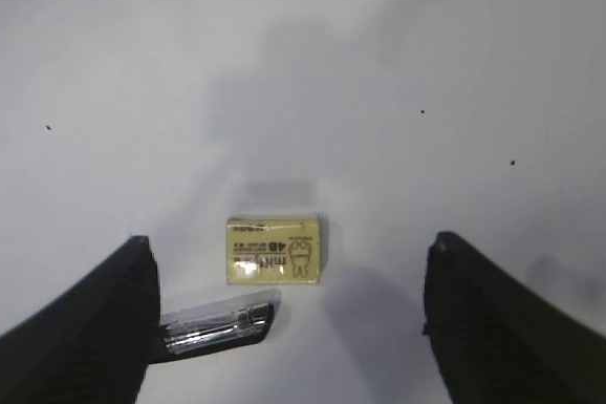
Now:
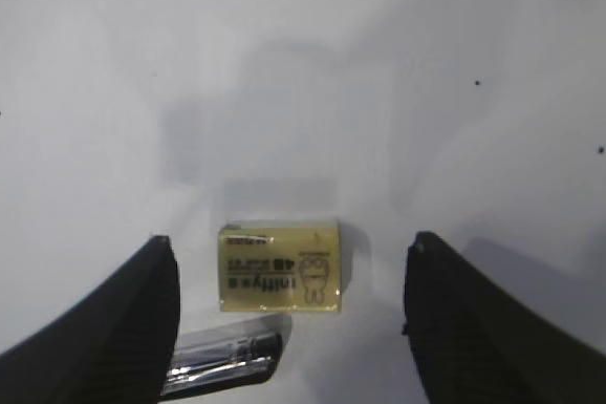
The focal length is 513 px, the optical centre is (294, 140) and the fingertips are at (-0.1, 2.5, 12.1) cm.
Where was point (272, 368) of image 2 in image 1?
[266, 330]
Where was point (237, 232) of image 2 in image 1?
[241, 222]
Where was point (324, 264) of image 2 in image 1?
[308, 246]
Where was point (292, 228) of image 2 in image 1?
[283, 219]
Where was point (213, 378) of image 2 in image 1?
[220, 339]
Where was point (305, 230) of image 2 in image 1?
[294, 220]
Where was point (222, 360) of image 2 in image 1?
[227, 324]
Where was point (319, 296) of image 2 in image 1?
[303, 271]
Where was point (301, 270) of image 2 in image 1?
[290, 250]
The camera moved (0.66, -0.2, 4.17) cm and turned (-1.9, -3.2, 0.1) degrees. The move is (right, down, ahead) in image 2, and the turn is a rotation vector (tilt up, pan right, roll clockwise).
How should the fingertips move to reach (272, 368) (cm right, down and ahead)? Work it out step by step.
In image 1: (266, 330)
Lens distortion: small
With the camera's turn undone = (266, 330) rotated by (1.9, 3.2, -0.1) degrees = (295, 311)
Disparity in y = 311 - 368 = -57 px
Pixels from centre = 311 - 140 = 171 px
Depth = (focal length * move down - pixels from centre * move ahead) / disparity = (513 * (-0.2) - 171 * 4.17) / (-57) = (-102.6 - 713.07) / (-57) = -815.67 / (-57) = 14.3 cm
Right of the camera = (x - centre x) * depth / focal length = (272 - 294) * 14.3 / 513 = -0.6 cm
Down from the camera = (y - centre y) * depth / focal length = (368 - 140) * 14.3 / 513 = 6.4 cm
From the fingertips = (right, down, depth) - fingertips = (-0.6, 6.4, 14.3) - (-0.1, 2.5, 12.1) = (-0.5, 3.9, 2.2) cm
Between the fingers? no
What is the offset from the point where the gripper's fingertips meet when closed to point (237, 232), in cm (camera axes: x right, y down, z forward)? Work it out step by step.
In image 1: (241, 222)
Lens distortion: small
With the camera's turn undone = (241, 222) rotated by (1.9, 3.2, -0.1) degrees = (270, 204)
Disparity in x = 270 - 237 = 33 px
Pixels from centre = 270 - 294 = -24 px
Depth = (focal length * move right - pixels from centre * move ahead) / disparity = (513 * 0.66 - (-24) * 4.17) / 33 = (338.58 - (-100.08)) / 33 = 438.66 / 33 = 13.3 cm
Right of the camera = (x - centre x) * depth / focal length = (237 - 294) * 13.3 / 513 = -1.5 cm
Down from the camera = (y - centre y) * depth / focal length = (232 - 140) * 13.3 / 513 = 2.4 cm
From the fingertips = (right, down, depth) - fingertips = (-1.5, 2.4, 13.3) - (-0.1, 2.5, 12.1) = (-1.4, -0.1, 1.2) cm
Between the fingers? maybe
